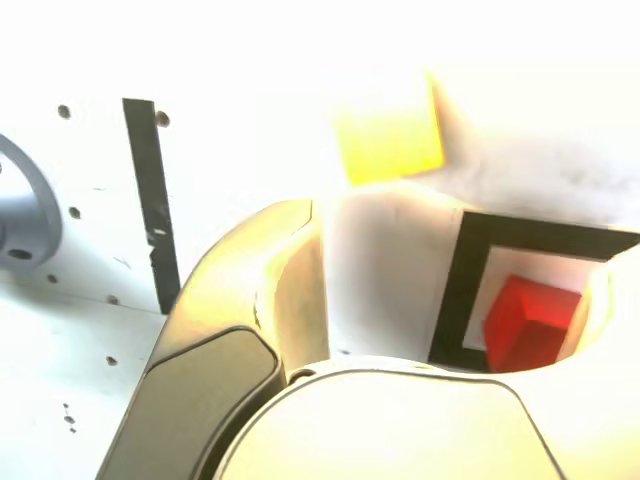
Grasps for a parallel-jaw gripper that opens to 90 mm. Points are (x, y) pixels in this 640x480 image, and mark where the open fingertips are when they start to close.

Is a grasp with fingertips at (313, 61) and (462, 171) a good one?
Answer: Yes

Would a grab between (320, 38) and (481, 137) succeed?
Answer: Yes

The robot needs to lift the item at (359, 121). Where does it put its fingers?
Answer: [[323, 130], [458, 97]]

